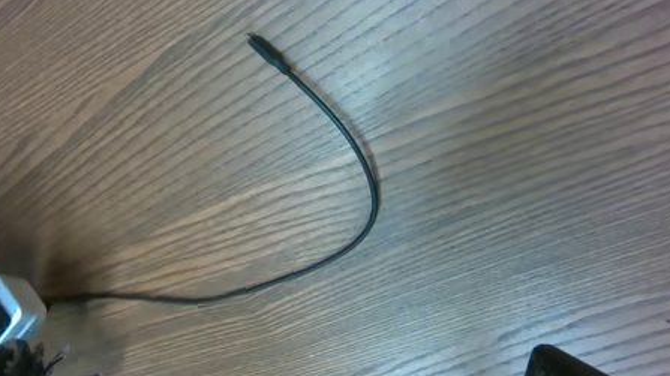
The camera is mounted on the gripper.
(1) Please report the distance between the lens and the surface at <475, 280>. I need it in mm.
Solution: ~346 millimetres
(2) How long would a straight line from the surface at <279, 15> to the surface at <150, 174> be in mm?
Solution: ~159 millimetres
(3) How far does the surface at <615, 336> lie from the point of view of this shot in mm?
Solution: ~338 millimetres
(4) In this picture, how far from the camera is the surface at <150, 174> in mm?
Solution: ~374 millimetres
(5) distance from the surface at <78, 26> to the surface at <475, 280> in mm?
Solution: ~349 millimetres
